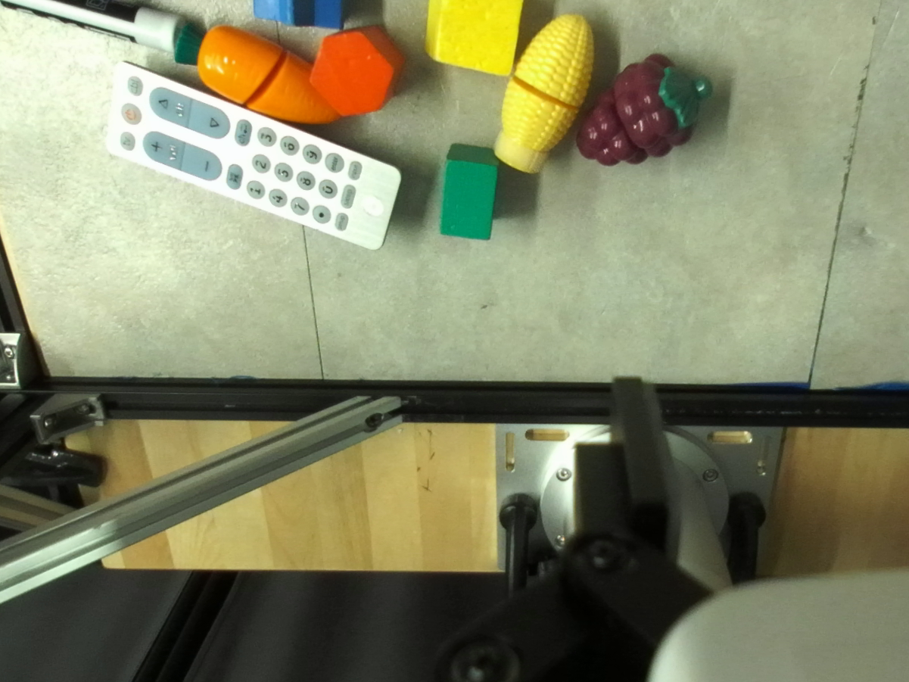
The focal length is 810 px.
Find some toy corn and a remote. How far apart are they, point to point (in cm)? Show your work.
Toy corn: at (545, 93), depth ≈ 39.2 cm
Remote: at (191, 135), depth ≈ 41.7 cm
Difference in the image plane ≈ 18.3 cm
Depth difference = 41.7 - 39.2 = 2.5 cm
Straight-line distance = √(difference in the image plane² + depth difference²) = √(18.3² + 2.5²) = 18.5 cm
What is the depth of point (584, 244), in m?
0.468
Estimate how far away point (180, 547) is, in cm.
57.6
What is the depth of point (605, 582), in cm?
10.1
